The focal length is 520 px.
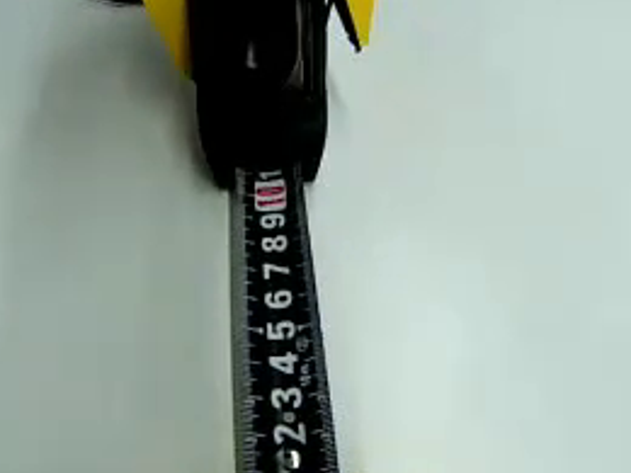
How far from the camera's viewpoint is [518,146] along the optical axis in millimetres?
204

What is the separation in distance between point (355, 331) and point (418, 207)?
0.180 ft

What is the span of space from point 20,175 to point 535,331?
208 millimetres

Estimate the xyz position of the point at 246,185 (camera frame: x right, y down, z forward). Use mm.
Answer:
(-23, -17, 170)

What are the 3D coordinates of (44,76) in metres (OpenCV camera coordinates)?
(-0.143, -0.086, 0.237)

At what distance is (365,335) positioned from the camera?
15.2 centimetres

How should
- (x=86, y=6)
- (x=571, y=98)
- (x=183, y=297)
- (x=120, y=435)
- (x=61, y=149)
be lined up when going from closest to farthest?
(x=120, y=435) < (x=183, y=297) < (x=61, y=149) < (x=571, y=98) < (x=86, y=6)

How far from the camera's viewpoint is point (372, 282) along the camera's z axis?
0.16 meters

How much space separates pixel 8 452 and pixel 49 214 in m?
0.09

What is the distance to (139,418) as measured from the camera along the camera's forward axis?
0.14 metres

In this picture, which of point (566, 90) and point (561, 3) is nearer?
point (566, 90)

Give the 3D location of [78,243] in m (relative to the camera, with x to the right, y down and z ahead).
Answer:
(-0.085, 0.002, 0.172)

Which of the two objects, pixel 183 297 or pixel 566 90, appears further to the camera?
pixel 566 90

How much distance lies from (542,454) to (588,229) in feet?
0.30

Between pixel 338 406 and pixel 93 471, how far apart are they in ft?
0.24

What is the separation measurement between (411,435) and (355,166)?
103 mm

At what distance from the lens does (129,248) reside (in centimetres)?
17.1

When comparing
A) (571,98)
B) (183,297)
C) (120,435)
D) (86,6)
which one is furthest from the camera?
(86,6)

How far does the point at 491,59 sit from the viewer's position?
24.4cm

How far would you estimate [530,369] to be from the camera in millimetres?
145

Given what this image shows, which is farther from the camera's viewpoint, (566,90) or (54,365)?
(566,90)

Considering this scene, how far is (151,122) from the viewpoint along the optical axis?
21.0 cm

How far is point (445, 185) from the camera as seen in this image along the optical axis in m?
0.19
